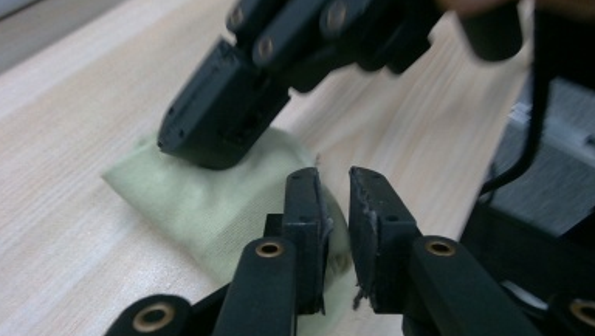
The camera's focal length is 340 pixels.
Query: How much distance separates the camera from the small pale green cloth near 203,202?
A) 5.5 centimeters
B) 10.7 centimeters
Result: B
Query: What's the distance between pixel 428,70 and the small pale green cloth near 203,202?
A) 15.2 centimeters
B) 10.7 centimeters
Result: A
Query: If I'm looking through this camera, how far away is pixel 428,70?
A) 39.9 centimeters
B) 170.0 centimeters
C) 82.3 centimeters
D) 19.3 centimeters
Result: D
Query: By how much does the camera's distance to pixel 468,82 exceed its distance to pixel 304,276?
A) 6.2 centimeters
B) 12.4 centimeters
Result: B
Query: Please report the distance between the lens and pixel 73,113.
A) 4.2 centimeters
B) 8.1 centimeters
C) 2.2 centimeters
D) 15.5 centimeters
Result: D
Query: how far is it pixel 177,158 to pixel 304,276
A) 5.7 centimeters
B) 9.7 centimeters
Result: A
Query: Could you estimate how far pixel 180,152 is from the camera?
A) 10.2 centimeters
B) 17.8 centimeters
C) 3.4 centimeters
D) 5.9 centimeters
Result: A
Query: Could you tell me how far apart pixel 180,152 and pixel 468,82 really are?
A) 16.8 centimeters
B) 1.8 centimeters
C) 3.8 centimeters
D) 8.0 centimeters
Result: A
